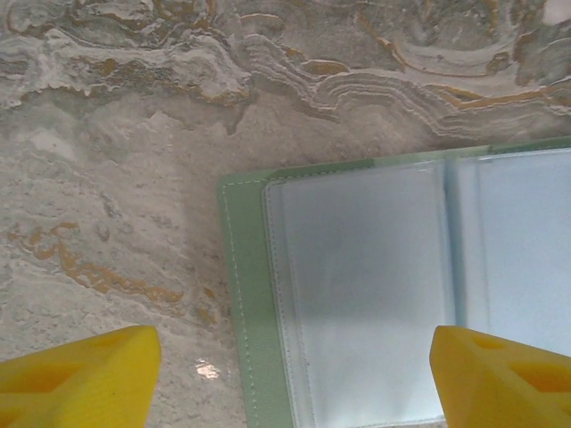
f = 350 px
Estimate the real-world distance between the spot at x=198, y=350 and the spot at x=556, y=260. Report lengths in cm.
14.7 cm.
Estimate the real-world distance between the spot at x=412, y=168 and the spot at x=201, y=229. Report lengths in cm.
8.4 cm.
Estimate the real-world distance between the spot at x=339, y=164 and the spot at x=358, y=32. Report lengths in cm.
4.9 cm.
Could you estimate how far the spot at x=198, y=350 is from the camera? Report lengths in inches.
5.5 in.
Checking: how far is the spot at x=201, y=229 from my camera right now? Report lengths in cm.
13.5 cm.
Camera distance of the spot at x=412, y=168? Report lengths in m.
0.133 m.
